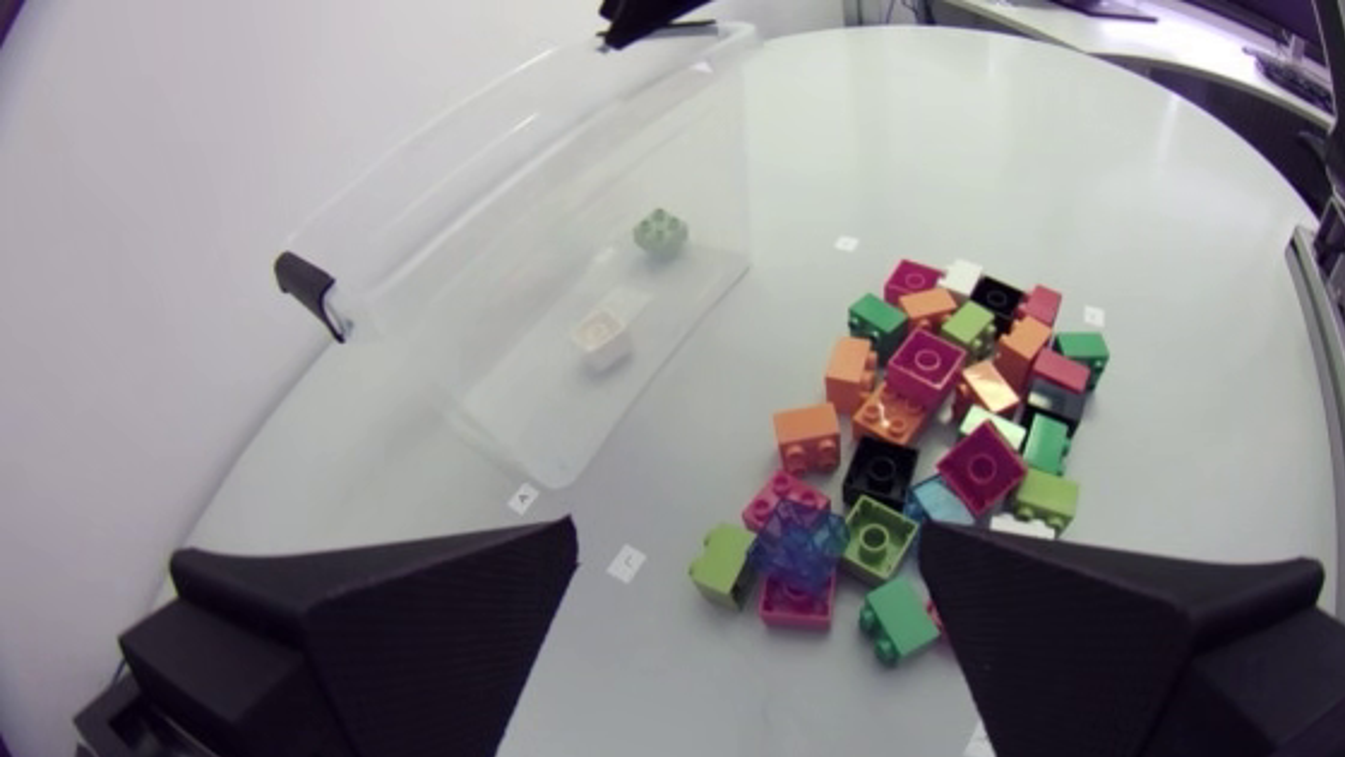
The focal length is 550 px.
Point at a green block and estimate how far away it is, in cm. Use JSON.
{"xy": [894, 616], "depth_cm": 20.5}
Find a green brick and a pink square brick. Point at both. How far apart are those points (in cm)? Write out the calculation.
Green brick: pixel (724, 577), depth ≈ 22.8 cm
Pink square brick: pixel (978, 467), depth ≈ 23.1 cm
Gap in the image plane ≈ 12.5 cm
Depth gap = 23.1 - 22.8 = 0.3 cm
Straight-line distance = √(gap in the image plane² + depth gap²) = √(12.5² + 0.3²) = 12.5 cm
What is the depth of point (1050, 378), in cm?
26.3
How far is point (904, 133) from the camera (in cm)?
51.9
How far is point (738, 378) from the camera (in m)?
0.34
